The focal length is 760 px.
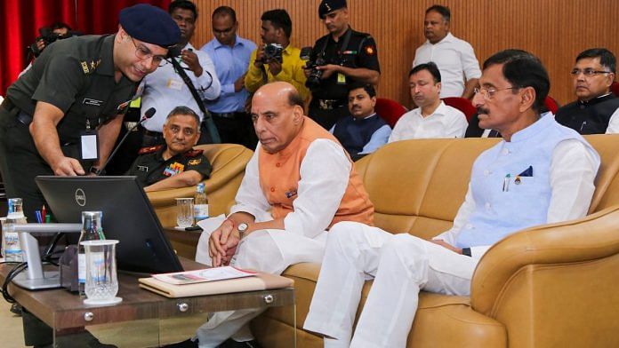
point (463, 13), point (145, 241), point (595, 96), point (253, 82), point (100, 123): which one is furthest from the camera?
point (463, 13)

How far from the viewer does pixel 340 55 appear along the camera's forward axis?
17.6ft

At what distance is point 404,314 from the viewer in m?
2.10

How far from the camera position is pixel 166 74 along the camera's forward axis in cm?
498

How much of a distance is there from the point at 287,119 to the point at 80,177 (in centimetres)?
122

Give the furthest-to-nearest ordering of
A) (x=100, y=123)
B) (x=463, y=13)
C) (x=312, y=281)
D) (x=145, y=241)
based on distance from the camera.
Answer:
(x=463, y=13), (x=100, y=123), (x=312, y=281), (x=145, y=241)

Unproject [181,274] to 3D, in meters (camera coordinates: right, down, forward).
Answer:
(-0.34, 0.27, 2.00)

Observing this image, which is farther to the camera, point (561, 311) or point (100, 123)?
point (100, 123)

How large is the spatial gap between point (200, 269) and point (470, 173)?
1323 mm

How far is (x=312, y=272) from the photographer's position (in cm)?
262

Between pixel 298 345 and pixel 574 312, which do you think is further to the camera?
pixel 298 345

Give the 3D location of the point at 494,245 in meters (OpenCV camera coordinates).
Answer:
(0.50, 0.19, 2.06)

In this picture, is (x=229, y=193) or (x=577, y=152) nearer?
(x=577, y=152)

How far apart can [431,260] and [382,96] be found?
16.0 ft

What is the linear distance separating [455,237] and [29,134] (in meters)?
1.71

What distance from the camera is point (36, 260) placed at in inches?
84.4

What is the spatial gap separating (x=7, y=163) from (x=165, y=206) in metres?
1.23

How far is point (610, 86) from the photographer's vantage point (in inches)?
191

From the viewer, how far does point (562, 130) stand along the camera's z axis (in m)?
2.44

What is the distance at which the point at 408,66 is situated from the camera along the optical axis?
23.2 feet

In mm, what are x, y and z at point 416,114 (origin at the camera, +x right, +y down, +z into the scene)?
(717, -402, 5082)

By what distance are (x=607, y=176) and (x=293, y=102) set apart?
1275mm

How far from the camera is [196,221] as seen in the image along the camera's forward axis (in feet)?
13.1
